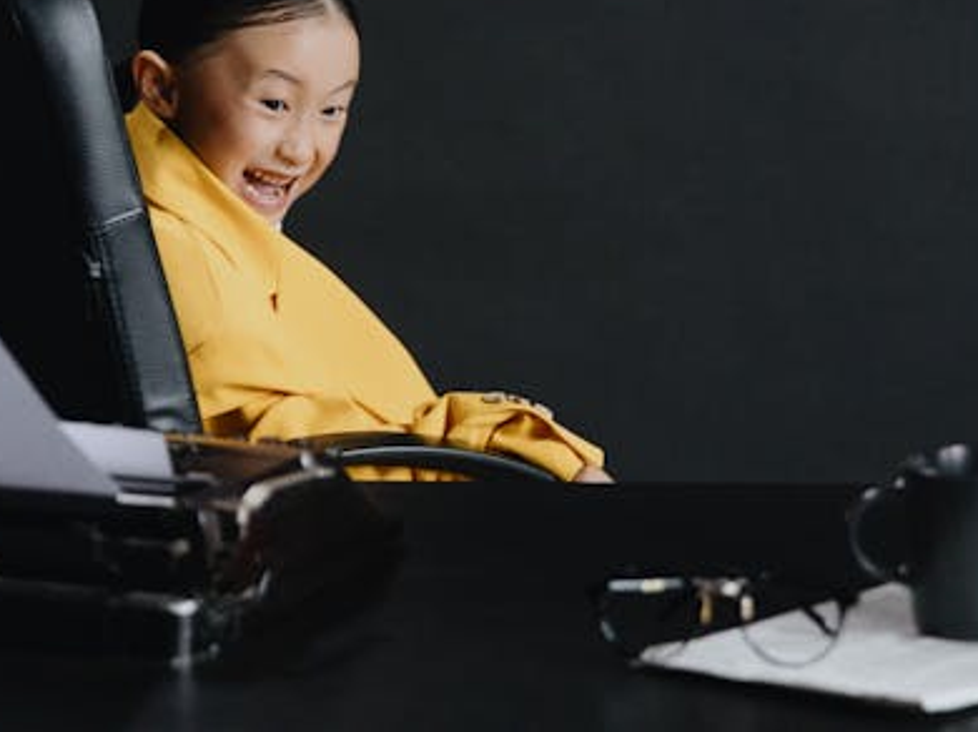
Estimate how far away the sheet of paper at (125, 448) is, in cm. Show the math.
Edge pixels: (66, 436), (171, 452)
Real size ≈ 5.6 cm
Size in the image = √((171 − 66)² + (452 − 436)²) = 106 px
Focal length ≈ 4590 px
Distance = focal length × real size / size in the image = 4590 × 5.6 / 106 = 242.5 cm
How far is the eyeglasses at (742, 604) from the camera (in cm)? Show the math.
Edge pixels: (594, 602), (861, 592)
Real size ≈ 13.7 cm
Size in the image = √((861 − 594)² + (602 − 592)²) = 267 px
Distance = focal length × real size / size in the image = 4590 × 13.7 / 267 = 235.5 cm
